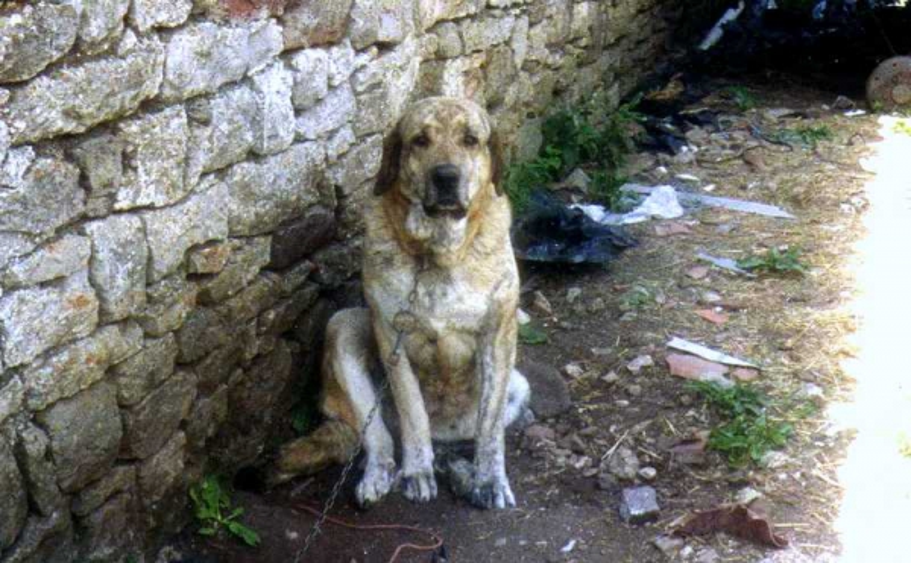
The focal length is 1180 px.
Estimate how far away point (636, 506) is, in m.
4.254
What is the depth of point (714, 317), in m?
5.754
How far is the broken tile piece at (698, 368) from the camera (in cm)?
519.1
